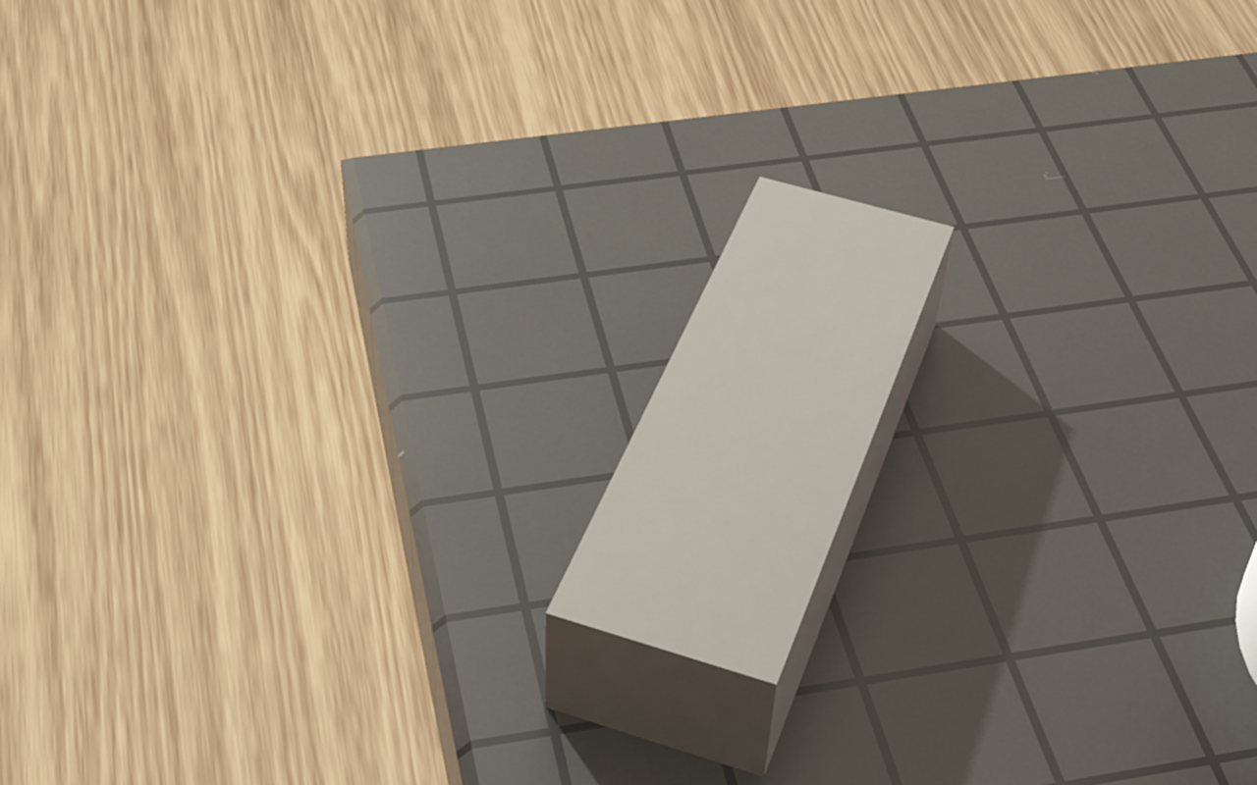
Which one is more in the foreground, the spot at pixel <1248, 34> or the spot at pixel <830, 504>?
the spot at pixel <830, 504>

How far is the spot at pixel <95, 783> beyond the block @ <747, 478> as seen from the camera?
102.7 cm

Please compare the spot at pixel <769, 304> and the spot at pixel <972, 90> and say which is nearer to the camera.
the spot at pixel <769, 304>

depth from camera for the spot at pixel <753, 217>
32.9 cm

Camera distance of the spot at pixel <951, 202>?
36.4 cm

